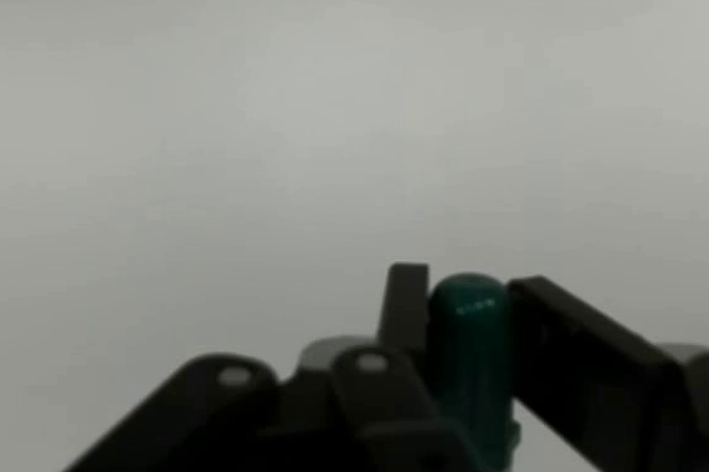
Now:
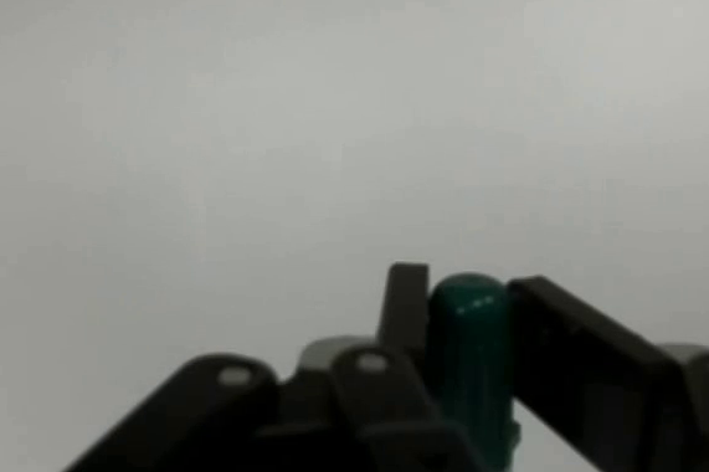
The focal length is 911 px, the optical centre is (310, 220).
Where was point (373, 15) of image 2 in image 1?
[493, 5]
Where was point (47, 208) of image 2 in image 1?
[156, 152]
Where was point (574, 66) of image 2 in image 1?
[685, 83]
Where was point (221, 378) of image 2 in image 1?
on the gripper
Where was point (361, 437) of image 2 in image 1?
on the gripper
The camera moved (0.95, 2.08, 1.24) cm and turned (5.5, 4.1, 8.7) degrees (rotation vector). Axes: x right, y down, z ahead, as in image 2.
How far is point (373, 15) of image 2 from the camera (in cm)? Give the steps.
Same point in image 1: (493, 5)
Lens distortion: small
Without the rotation = (493, 5) rotated by (-5.5, -4.1, -8.7) degrees = (397, 78)
Shift in y = 78 − 15 = 63 px
Pixels from centre = 78 − 220 = -142 px
Depth = (focal length × move down − pixels from centre × move ahead) / shift = (911 × 2.08 − (-142) × 1.24) / 63 = (1894.88 − (-176.08)) / 63 = 2070.96 / 63 = 32.9 cm
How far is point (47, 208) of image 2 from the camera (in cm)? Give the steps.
Same point in image 1: (156, 152)
Lens distortion: small
Without the rotation = (156, 152) rotated by (-5.5, -4.1, -8.7) degrees = (86, 268)
Shift in y = 268 − 208 = 60 px
Pixels from centre = 268 − 220 = 48 px
Depth = (focal length × move down − pixels from centre × move ahead) / shift = (911 × 2.08 − 48 × 1.24) / 60 = (1894.88 − 59.52) / 60 = 1835.36 / 60 = 30.6 cm
